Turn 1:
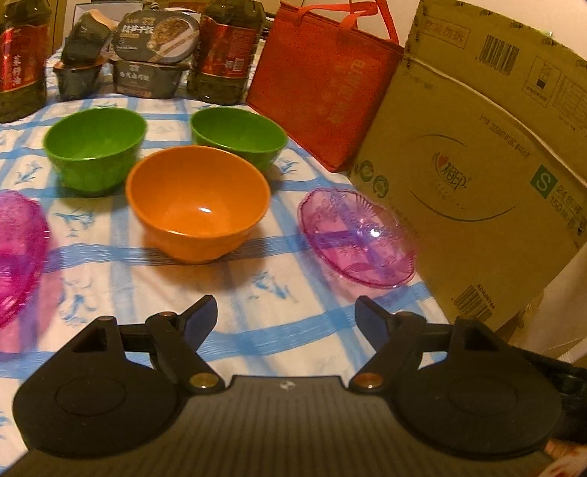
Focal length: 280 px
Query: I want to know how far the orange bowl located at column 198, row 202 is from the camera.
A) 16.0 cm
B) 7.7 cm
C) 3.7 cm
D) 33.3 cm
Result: D
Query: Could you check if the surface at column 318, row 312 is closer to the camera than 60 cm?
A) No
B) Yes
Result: B
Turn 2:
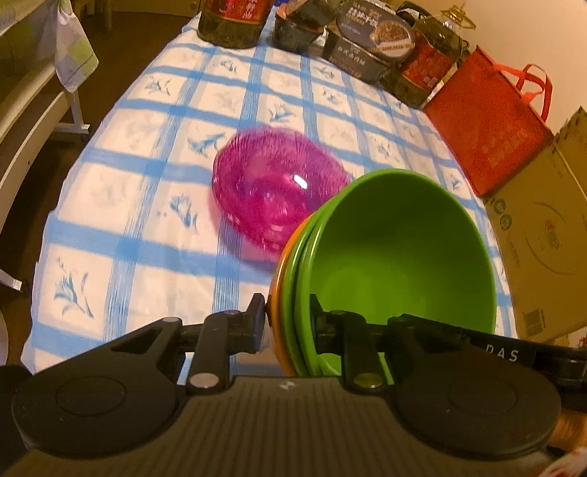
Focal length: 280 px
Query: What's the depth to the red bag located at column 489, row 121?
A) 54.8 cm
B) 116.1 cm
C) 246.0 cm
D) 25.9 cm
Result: A
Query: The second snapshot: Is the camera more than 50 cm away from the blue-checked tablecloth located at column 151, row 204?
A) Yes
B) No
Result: B
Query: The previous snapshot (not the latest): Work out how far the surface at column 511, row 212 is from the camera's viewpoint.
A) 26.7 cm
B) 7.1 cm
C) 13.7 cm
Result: A
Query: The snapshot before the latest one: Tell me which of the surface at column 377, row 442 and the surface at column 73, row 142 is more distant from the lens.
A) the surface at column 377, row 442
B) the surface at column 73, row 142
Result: B
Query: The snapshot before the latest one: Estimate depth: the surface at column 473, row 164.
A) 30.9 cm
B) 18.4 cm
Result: A
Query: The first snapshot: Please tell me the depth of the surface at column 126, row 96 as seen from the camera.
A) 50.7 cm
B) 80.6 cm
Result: A
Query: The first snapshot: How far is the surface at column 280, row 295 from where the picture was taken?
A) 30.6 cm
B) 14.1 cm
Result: A
